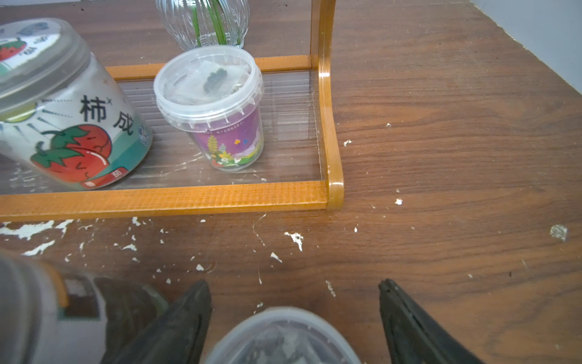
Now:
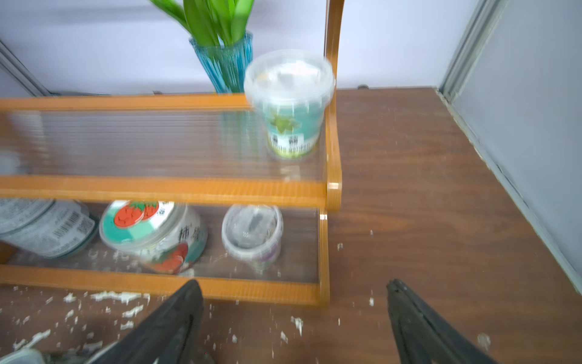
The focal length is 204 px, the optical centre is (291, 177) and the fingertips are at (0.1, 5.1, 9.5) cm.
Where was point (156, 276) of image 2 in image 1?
[67, 193]
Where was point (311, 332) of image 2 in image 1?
[316, 247]
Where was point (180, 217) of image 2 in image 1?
[76, 72]
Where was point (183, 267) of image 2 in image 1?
[110, 177]
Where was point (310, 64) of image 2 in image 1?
out of view
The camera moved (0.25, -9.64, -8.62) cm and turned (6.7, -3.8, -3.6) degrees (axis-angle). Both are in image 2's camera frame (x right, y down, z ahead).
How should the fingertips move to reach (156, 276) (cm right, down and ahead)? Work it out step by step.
Match in image 1: (67, 193)
Lens distortion: small, but non-square pixels can throw off triangulation
Depth ≈ 25.9 cm
Right of the camera ≈ -17.2 cm
Down from the camera ≈ 11.7 cm
From the fingertips = (right, down, depth) − fingertips = (-17.2, 11.7, 25.9) − (0.1, 5.1, 9.5) = (-17.3, 6.6, 16.4) cm
If I closed now, would that point be between the fingertips? no
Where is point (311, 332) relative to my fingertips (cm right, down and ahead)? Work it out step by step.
Match in image 1: (316, 247)
Lens distortion: small, but non-square pixels can throw off triangulation
Depth ≈ 23.5 cm
Right of the camera ≈ 2.2 cm
Down from the camera ≈ 16.6 cm
From the fingertips = (right, down, depth) − fingertips = (2.2, 16.6, 23.5) − (0.1, 5.1, 9.5) = (2.1, 11.5, 14.0) cm
If I closed now, would that point be between the fingertips? no
